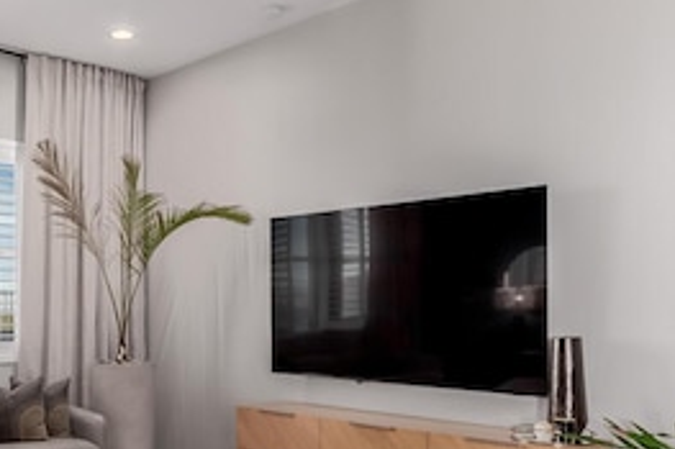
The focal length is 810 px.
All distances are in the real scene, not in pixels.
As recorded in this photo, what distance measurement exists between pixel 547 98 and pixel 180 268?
8.27 ft

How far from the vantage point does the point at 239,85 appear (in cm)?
516

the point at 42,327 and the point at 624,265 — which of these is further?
the point at 42,327

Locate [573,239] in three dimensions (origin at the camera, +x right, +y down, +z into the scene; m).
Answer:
(0.97, 0.09, 3.81)

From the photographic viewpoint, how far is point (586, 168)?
3.83 m

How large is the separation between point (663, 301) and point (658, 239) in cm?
25

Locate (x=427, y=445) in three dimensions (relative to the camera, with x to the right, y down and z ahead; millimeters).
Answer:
(374, 969, 3622)

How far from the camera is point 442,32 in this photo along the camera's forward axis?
14.2ft

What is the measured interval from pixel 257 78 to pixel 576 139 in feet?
6.52

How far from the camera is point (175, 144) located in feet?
18.0

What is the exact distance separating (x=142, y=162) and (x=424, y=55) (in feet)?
7.35

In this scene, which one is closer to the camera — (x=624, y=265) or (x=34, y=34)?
(x=624, y=265)

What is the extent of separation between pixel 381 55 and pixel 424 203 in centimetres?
93

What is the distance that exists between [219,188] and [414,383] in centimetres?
189

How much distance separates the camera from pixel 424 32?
173 inches

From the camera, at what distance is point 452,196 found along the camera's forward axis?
4.15 metres

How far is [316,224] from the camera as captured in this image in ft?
14.8

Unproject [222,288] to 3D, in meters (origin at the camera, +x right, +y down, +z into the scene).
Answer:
(-0.74, 0.41, 5.12)

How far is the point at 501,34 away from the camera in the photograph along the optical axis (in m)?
4.12

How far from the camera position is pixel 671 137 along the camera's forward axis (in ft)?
11.9
